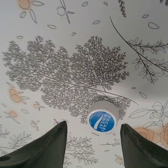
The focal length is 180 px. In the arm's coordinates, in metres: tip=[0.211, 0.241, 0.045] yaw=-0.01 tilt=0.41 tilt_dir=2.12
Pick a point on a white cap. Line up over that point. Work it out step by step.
White cap: pixel (103, 117)
Where the gripper would land: (98, 113)
Offset right in the image ≈ 0.005 m
Offset up in the image ≈ -0.003 m
Image right, in the arm's axes = (cos(yaw), sin(yaw)) = (cos(-0.01), sin(-0.01)) = (1.000, -0.010)
Image up, in the arm's axes = (-sin(yaw), cos(yaw)) = (0.010, 1.000)
Move = offset right × image right + offset up × image up = 0.005 × (1.000, -0.010) + (-0.003) × (0.010, 1.000) = (0.005, -0.003) m
Target = tip + move = (0.211, 0.241) + (0.005, -0.003) = (0.216, 0.238) m
Length of the move = √(0.005² + (-0.003)²) = 0.006 m
Lined up before the move (within 0.02 m)? 0.006 < 0.02, so yes
